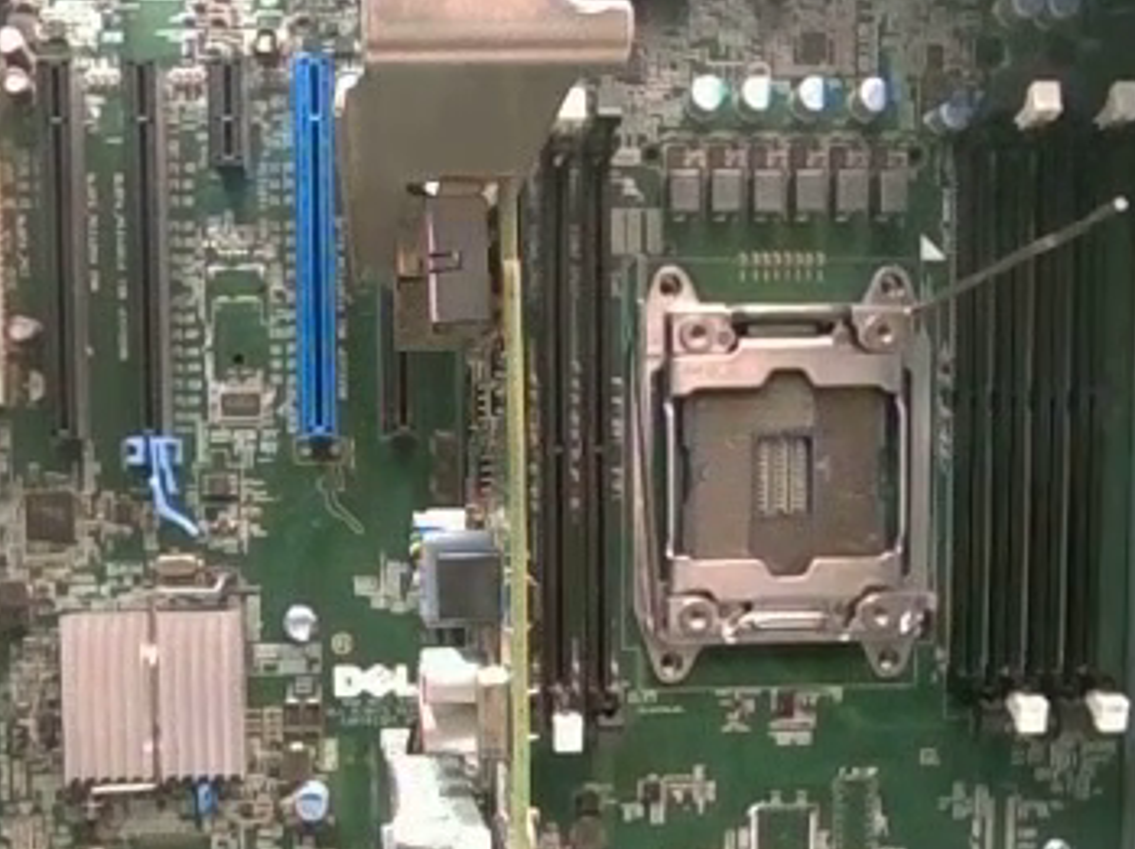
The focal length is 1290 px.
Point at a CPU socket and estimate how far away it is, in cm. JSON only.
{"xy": [782, 414], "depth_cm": 31.8}
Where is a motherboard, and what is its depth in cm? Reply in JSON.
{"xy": [196, 473], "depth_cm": 31.7}
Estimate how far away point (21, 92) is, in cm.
30.2
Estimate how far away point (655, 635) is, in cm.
32.0
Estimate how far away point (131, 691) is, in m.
0.316
